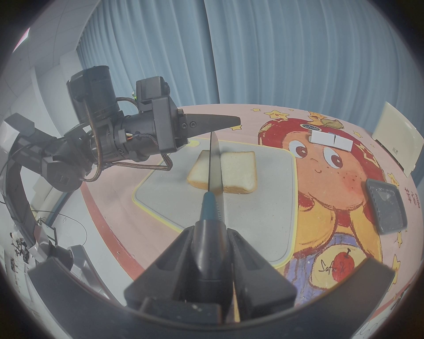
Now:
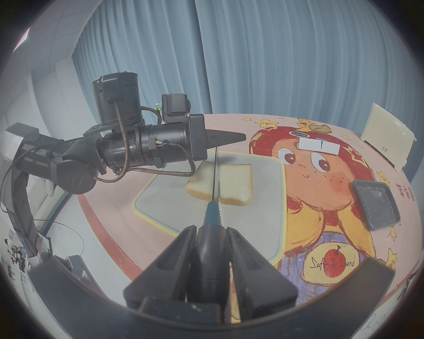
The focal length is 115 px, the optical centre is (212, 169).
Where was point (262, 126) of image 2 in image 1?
[272, 117]
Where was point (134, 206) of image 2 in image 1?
[134, 196]
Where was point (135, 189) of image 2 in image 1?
[137, 178]
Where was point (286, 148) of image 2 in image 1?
[298, 141]
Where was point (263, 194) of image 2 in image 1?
[273, 188]
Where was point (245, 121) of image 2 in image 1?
[253, 112]
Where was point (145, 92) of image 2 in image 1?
hidden
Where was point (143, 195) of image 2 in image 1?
[144, 185]
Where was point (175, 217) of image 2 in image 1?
[176, 209]
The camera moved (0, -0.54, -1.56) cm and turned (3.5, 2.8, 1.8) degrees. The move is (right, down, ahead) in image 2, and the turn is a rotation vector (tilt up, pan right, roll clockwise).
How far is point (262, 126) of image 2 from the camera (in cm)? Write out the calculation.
Same point in image 1: (272, 117)
Lens distortion: too large to triangulate
Estimated depth ≈ 35.5 cm
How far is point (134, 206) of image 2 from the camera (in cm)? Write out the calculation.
Same point in image 1: (134, 196)
Lens distortion: too large to triangulate
Estimated depth ≈ 19.1 cm
